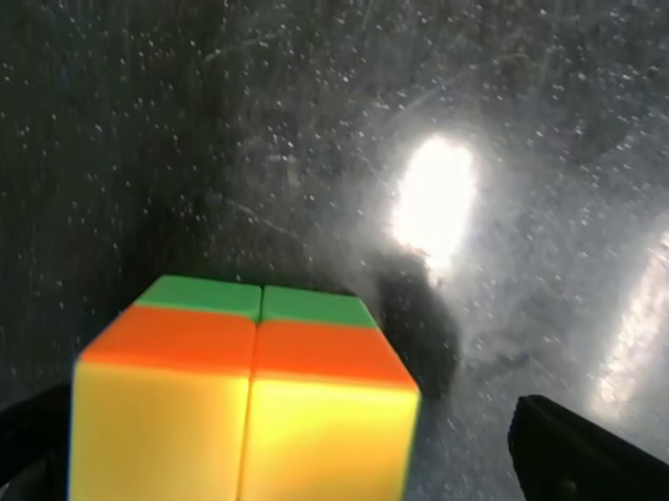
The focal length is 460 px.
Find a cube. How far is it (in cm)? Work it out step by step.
Location: (336, 398)
Opposite edges: (248, 408), (414, 424)
Apparent size = √((414 − 248)² + (424 − 408)²) = 167 px
Physical size ≈ 2.6 cm
Depth = focal length × physical size ÷ apparent size = 460 × 2.6 ÷ 167 = 7.2 cm
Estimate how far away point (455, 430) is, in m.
0.128
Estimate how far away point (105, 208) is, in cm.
11.3
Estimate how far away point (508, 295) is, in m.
0.123
